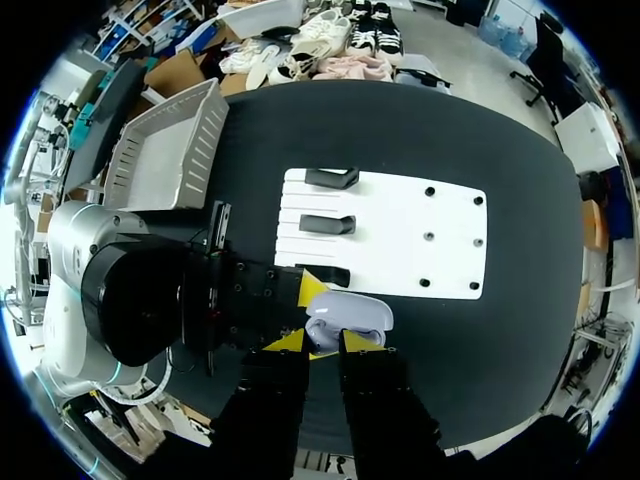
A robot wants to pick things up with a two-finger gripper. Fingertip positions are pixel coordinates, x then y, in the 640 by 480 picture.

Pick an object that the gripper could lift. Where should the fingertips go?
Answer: [[328, 242], [330, 210]]

